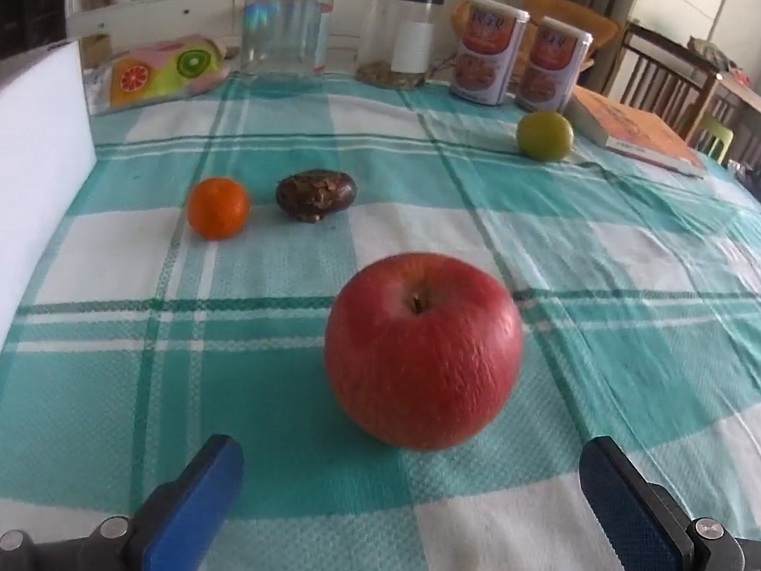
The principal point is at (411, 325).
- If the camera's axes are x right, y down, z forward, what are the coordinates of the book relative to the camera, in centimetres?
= [29.6, -24.1, 44.1]
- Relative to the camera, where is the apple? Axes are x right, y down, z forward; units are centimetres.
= [0.4, 0.8, 11.6]
